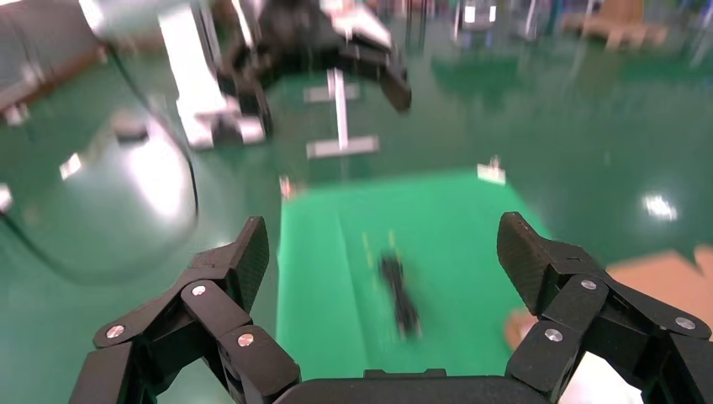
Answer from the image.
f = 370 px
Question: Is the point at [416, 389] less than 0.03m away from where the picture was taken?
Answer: no

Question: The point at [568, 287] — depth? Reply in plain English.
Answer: Around 0.097m.

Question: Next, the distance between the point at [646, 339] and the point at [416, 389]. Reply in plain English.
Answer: About 0.063m, straight-line.

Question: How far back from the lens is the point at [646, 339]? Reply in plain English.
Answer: The depth is 0.089m.

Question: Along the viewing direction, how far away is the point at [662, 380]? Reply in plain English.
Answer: Roughly 0.084m from the viewpoint.

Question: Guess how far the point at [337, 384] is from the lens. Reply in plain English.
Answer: Close to 0.069m.

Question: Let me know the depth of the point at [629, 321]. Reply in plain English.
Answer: The camera is 0.093m from the point at [629, 321].

